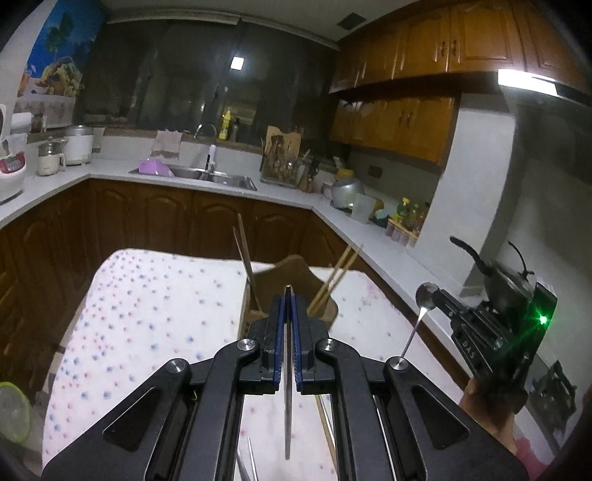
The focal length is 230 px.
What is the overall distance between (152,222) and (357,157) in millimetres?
1757

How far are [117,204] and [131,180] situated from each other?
178 mm

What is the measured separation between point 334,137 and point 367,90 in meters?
0.565

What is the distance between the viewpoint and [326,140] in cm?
193.4

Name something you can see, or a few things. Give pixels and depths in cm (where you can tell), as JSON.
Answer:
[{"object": "spoon", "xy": [426, 294], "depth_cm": 23.9}, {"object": "thin metal utensil", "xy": [287, 403]}]

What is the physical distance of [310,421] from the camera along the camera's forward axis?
275mm

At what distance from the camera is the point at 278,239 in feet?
4.781

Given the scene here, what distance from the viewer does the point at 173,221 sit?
1225 millimetres

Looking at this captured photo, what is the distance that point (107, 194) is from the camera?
103.1 cm

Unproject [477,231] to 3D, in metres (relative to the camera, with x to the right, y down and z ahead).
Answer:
(0.759, -0.044, 0.661)

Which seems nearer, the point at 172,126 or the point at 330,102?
the point at 172,126

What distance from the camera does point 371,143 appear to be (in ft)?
4.296

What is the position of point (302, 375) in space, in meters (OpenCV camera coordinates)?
(0.006, 0.045, 0.068)

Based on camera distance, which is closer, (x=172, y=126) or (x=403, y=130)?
(x=403, y=130)

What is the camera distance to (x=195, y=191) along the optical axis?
1192 mm

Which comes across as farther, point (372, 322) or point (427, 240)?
point (427, 240)

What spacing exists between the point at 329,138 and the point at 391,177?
672 mm

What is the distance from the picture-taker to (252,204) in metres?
1.315
